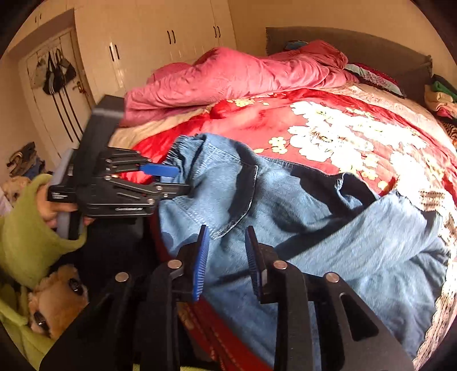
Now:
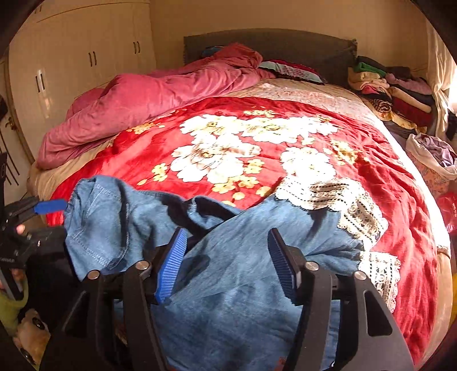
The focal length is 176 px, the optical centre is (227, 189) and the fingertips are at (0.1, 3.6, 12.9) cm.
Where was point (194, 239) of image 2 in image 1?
[337, 217]
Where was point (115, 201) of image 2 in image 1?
[233, 163]
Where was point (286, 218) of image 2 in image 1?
[411, 212]
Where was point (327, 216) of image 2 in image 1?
[436, 218]
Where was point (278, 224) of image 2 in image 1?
[408, 216]
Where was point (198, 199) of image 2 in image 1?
[348, 175]
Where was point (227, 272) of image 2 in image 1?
[375, 254]
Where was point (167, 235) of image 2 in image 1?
[309, 208]
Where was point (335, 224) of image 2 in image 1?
[440, 227]
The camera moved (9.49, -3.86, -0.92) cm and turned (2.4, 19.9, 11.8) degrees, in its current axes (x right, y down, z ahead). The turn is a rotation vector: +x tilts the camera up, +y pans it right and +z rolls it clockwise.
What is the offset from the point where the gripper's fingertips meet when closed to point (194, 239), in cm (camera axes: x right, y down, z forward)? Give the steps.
In image 1: (337, 217)
Lens distortion: too large to triangulate
Estimated depth: about 19.1 cm
Right of the camera: about -3.7 cm
Down from the camera: about 5.7 cm
Offset = (right, down, depth) - fingertips = (-3.7, 5.7, 19.1) - (0.1, 3.6, 12.9) = (-3.8, 2.1, 6.2) cm
Between the fingers? no
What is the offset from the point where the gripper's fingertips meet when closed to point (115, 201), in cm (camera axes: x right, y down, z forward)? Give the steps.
In image 1: (233, 163)
Lens distortion: too large to triangulate
Estimated depth: about 23.4 cm
Right of the camera: about -17.4 cm
Down from the camera: about 1.9 cm
Offset = (right, down, depth) - fingertips = (-17.4, 1.9, 23.4) - (0.1, 3.6, 12.9) = (-17.5, -1.7, 10.5) cm
Between the fingers? no
